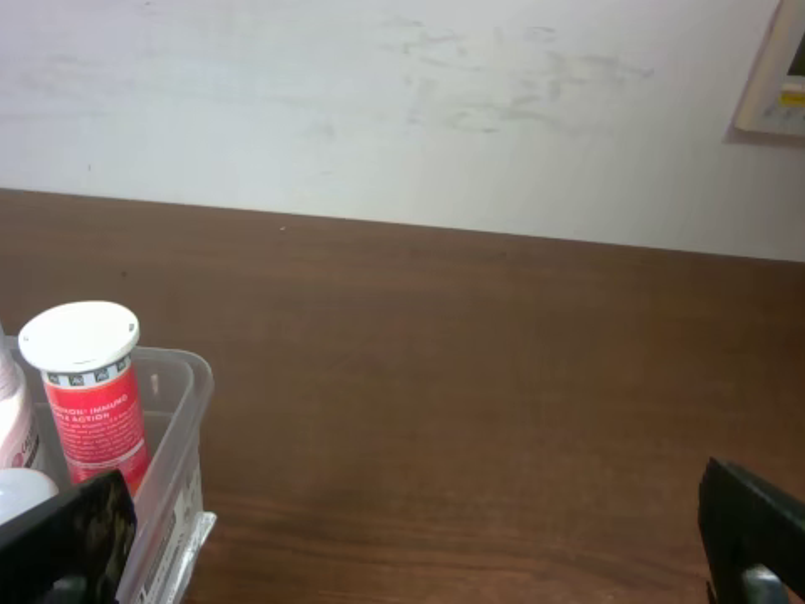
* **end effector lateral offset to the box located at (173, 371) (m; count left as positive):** +0.094
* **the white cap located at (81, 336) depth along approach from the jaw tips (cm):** 8.0
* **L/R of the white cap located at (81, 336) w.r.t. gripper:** left
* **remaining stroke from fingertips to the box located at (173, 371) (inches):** 4.9
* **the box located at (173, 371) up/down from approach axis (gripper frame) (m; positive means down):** +0.052
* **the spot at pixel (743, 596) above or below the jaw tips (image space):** below
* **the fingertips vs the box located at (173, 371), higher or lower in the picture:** lower
